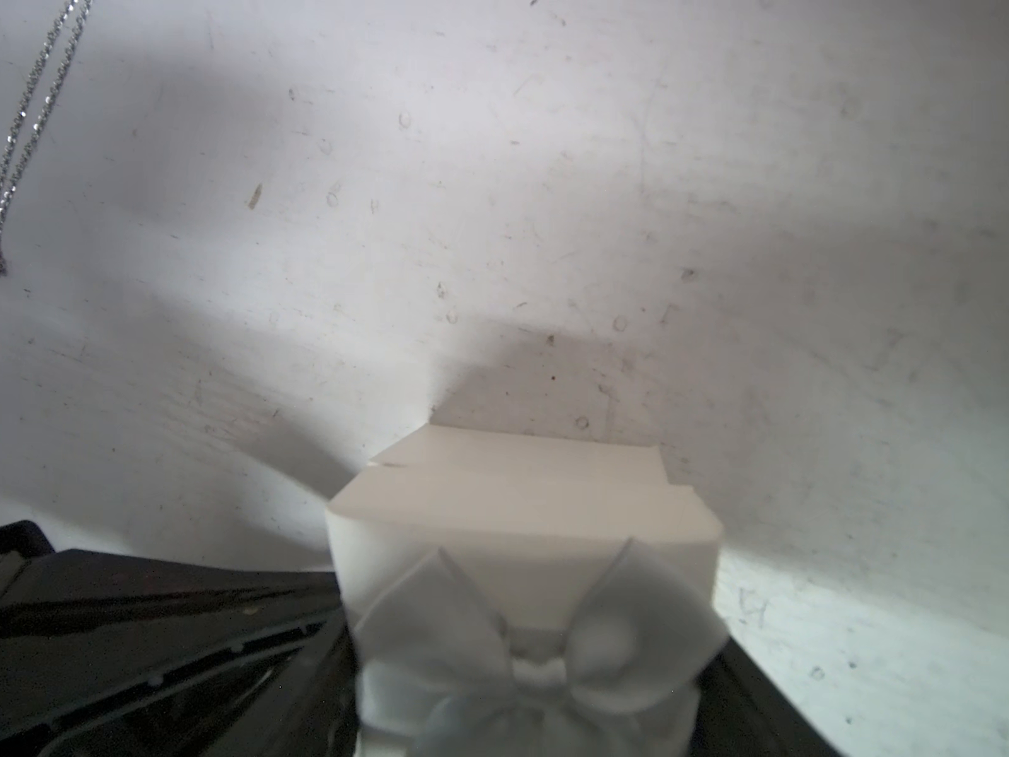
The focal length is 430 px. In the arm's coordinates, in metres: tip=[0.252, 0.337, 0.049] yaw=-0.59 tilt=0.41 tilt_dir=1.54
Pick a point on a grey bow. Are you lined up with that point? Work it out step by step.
Grey bow: at (641, 638)
Spot straight below the gripper: (525, 616)
Error right in the picture: about 0.023 m
Error up in the picture: about 0.013 m (as if seen from straight overhead; perspective puts the point's pixel below the landing spot)
Picture right, in the arm's axes = (cos(yaw), sin(yaw)) = (cos(-0.59), sin(-0.59)) = (0.831, -0.556)
Picture up, in the arm's axes = (-sin(yaw), cos(yaw)) = (0.556, 0.831)
Move = error right * picture right + error up * picture up = 0.023 * (0.831, -0.556) + 0.013 * (0.556, 0.831) = (0.026, -0.002) m
Goal = tip + move = (0.252, 0.337) + (0.026, -0.002) = (0.278, 0.335) m
Length of the move = sqrt(0.026^2 + (-0.002)^2) = 0.026 m
Lined up (within 0.02 m)? 0.026 >= 0.02, so no
